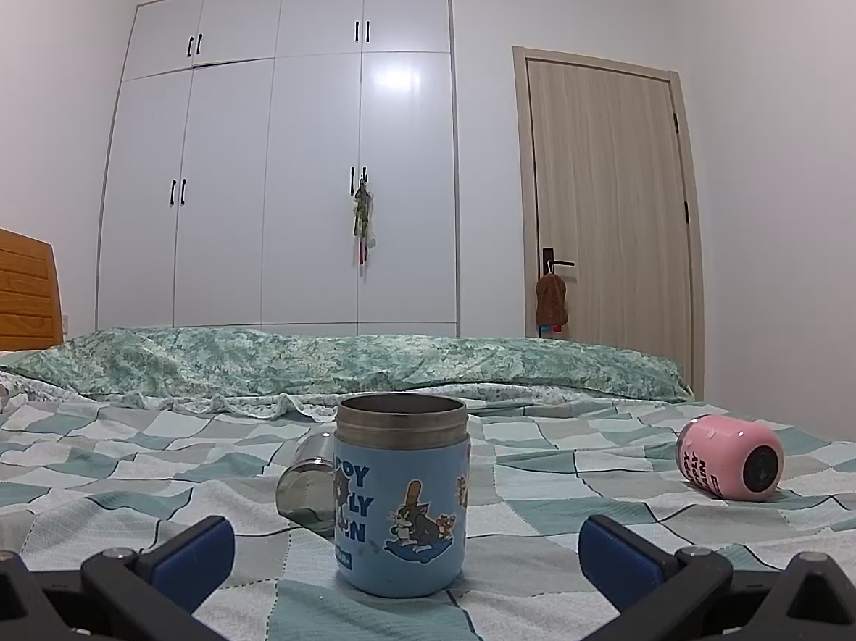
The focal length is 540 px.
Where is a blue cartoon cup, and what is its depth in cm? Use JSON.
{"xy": [401, 494], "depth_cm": 28.5}
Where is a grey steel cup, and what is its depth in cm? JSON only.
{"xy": [306, 490], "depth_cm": 40.2}
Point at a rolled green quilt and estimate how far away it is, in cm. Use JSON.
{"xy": [338, 367], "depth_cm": 117.3}
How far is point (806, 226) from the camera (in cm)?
155.7
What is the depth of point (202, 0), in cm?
213.8
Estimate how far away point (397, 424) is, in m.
0.29
